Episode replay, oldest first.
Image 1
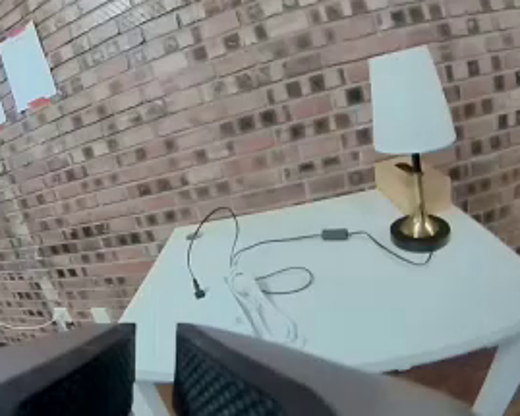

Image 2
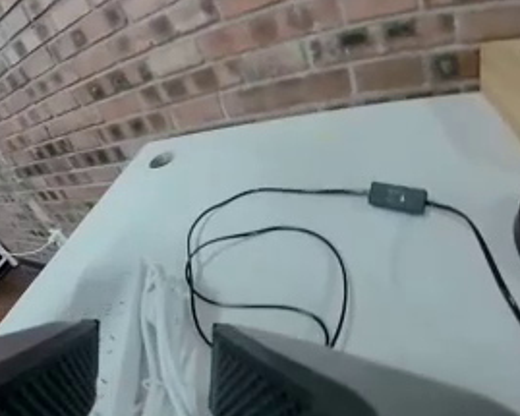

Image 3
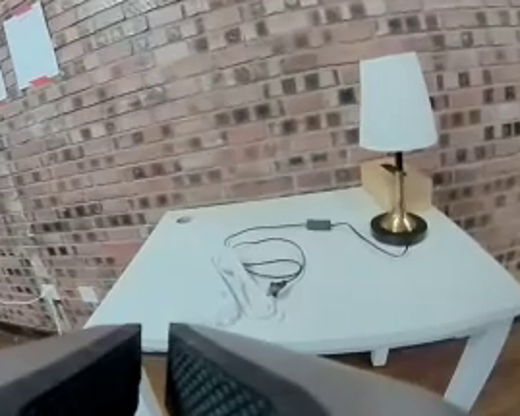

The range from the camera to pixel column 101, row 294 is 1.178 metres.
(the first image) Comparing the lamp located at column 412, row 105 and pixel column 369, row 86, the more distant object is pixel column 369, row 86.
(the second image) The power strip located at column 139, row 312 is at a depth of 0.263 metres.
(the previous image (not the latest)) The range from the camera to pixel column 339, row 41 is 0.440 metres.
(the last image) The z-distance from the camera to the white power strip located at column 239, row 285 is 0.559 metres.
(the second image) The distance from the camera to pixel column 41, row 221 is 1.066 metres.
